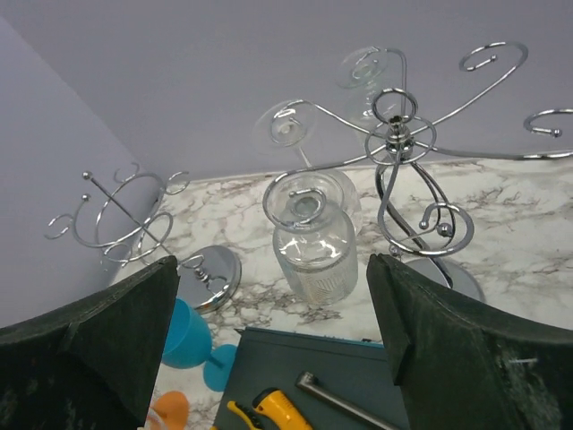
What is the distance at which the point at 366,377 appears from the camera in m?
0.444

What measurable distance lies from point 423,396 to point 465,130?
63.8cm

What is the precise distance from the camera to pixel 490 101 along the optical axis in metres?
0.576

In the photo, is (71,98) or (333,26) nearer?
(333,26)

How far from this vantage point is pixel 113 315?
0.095m

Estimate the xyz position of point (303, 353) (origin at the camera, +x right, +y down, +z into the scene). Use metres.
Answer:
(0.021, 0.191, 0.493)

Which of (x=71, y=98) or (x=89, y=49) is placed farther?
(x=71, y=98)

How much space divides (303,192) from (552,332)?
0.666 feet

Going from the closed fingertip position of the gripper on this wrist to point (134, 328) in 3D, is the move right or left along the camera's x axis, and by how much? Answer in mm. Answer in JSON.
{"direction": "left", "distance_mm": 42}

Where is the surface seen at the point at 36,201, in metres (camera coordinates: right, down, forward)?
(-0.522, -0.034, 0.715)

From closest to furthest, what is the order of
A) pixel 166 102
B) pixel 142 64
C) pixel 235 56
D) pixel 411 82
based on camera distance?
pixel 411 82 → pixel 235 56 → pixel 142 64 → pixel 166 102

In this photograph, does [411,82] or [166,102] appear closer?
[411,82]

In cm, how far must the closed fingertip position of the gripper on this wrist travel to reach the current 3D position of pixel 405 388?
6.7

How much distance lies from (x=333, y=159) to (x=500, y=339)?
72.7cm

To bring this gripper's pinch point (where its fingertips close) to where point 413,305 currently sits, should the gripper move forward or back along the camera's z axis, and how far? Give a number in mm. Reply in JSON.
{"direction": "back", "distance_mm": 46}

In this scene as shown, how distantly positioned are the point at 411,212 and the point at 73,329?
0.614 m

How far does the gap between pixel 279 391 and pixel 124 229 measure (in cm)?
63.9

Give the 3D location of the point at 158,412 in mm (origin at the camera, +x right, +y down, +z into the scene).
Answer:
(-208, 310, 553)

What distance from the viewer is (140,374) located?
0.111 metres

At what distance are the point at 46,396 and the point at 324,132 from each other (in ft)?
2.269

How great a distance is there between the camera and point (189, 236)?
805 mm

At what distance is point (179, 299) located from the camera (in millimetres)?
478

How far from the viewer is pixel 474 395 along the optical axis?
0.225 ft

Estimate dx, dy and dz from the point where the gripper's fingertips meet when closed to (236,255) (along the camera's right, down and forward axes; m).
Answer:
(-0.100, 0.057, 0.558)

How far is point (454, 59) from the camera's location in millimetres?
538

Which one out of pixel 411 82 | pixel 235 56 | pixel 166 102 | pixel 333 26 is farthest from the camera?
pixel 166 102

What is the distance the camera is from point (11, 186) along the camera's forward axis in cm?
67.5
